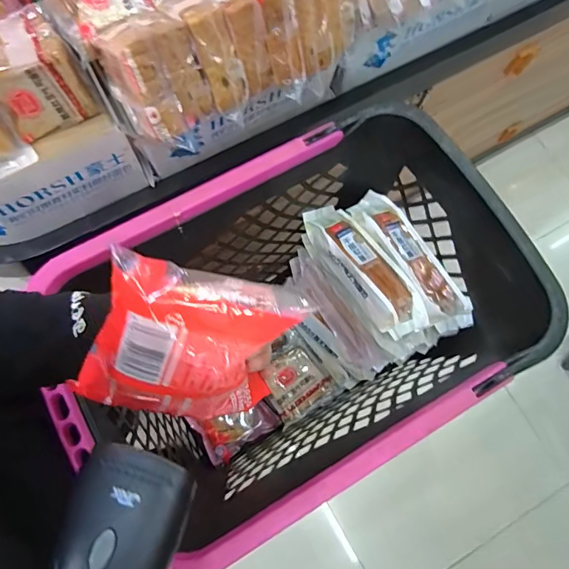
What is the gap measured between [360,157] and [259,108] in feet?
0.549

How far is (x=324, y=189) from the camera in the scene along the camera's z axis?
69.0cm

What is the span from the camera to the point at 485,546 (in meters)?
1.181

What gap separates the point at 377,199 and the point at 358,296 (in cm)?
17.0

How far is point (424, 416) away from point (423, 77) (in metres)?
0.549

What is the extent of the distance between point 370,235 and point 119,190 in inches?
14.81

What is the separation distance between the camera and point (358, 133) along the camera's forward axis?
602mm

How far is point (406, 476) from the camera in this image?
1292 millimetres

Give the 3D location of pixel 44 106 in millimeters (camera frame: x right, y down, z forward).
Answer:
(-297, -219, 530)

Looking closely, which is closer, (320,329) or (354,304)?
(354,304)

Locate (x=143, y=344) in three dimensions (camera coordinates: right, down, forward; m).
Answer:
(-0.084, 0.036, 0.258)

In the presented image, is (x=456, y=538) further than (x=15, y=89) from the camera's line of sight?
Yes

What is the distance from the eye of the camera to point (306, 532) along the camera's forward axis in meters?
1.244

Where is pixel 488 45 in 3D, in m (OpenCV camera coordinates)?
(0.331, -0.391, 0.740)

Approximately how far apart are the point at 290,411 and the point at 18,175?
1.888 feet

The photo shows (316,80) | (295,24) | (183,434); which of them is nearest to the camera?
(295,24)

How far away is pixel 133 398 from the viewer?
28.4 cm

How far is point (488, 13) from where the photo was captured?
70.2 centimetres

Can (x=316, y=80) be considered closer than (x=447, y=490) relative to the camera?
Yes

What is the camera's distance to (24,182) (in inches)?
19.22

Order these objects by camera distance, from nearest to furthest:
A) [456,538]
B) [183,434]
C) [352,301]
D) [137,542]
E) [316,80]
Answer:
[137,542] < [316,80] < [352,301] < [183,434] < [456,538]

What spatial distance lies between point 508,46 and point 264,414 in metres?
0.806

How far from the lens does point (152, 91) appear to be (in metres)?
0.435
